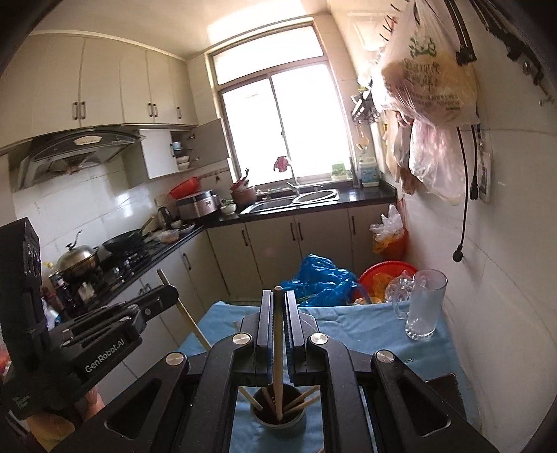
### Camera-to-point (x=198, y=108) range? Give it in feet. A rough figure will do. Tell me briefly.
It's roughly 6 ft from the lens.

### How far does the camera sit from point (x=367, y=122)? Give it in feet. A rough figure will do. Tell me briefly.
Point (x=367, y=122) sits about 5 ft away.

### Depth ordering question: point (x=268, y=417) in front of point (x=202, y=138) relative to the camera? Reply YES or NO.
YES

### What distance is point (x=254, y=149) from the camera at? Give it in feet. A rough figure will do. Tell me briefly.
The camera is 6 ft from point (x=254, y=149).

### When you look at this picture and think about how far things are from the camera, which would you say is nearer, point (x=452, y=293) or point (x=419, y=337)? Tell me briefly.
Point (x=419, y=337) is closer.

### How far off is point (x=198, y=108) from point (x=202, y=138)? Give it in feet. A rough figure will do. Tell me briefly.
1 ft

